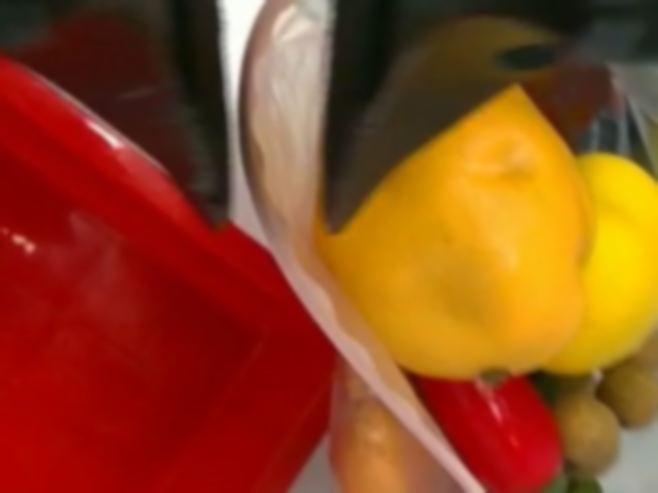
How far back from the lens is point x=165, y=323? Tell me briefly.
The distance between the lens and point x=165, y=323 is 37.9 centimeters.
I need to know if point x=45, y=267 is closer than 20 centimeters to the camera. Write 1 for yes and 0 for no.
0
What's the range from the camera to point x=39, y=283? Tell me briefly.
Point x=39, y=283 is at a depth of 35.9 centimeters.
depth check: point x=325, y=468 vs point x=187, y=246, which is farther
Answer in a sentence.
Comparing point x=187, y=246 and point x=325, y=468, the more distant object is point x=325, y=468.
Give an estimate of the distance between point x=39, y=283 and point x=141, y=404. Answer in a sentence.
The actual distance between point x=39, y=283 and point x=141, y=404 is close to 7.4 centimeters.
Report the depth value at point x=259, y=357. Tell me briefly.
The scene depth at point x=259, y=357 is 36.9 centimeters.
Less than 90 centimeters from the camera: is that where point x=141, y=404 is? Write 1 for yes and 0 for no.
1
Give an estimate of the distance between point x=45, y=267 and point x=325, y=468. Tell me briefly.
The estimated distance from point x=325, y=468 to point x=45, y=267 is 17.5 centimeters.
